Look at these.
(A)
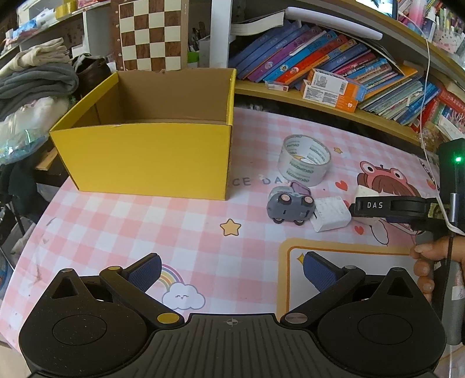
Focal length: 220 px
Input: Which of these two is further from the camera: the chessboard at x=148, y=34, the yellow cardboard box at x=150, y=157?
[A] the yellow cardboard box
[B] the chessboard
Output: B
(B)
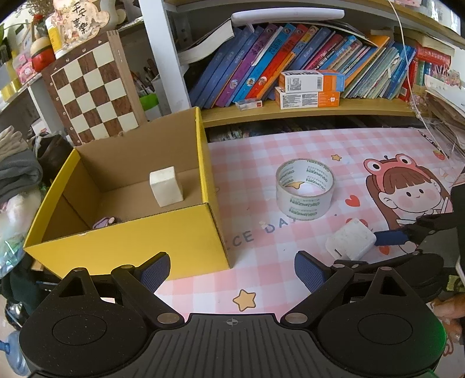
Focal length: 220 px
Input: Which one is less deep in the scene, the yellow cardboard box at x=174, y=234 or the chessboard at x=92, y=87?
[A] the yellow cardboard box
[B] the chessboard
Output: A
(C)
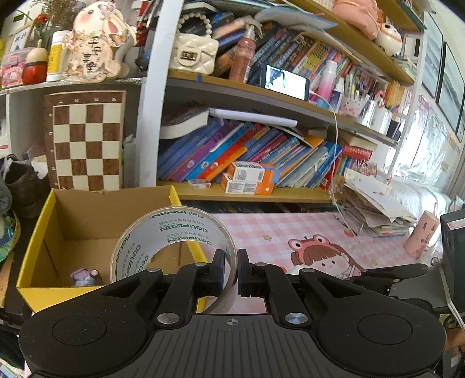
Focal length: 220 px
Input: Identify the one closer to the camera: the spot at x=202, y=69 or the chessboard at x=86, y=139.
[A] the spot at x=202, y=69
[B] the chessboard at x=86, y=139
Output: B
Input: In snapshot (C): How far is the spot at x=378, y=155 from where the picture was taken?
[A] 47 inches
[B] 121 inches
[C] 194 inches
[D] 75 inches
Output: A
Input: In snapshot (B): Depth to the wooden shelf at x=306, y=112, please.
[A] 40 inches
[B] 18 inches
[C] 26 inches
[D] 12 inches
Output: B
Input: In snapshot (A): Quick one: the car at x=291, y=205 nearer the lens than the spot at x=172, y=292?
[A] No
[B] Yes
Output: A
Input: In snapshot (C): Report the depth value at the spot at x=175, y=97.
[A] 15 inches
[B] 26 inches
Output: B
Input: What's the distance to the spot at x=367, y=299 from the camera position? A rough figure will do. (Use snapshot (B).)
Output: 2 inches
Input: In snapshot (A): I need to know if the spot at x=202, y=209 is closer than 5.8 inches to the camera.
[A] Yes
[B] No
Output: B
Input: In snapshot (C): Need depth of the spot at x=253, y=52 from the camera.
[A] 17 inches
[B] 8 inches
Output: A
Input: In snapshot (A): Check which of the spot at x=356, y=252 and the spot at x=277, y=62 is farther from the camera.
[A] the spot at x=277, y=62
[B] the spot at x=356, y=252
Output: A
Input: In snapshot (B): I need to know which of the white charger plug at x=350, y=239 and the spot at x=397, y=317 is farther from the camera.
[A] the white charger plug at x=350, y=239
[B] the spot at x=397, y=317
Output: A
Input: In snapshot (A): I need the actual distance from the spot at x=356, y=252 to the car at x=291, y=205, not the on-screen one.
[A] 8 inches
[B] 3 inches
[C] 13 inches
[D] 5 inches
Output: D
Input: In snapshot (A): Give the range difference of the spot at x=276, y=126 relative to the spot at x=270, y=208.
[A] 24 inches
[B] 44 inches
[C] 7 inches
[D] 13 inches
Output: C
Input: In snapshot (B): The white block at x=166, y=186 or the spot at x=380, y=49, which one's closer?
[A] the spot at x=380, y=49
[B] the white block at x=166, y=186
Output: B
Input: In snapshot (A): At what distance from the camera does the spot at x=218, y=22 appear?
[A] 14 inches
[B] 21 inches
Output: A
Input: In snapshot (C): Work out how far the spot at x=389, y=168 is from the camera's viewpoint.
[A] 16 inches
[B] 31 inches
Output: B
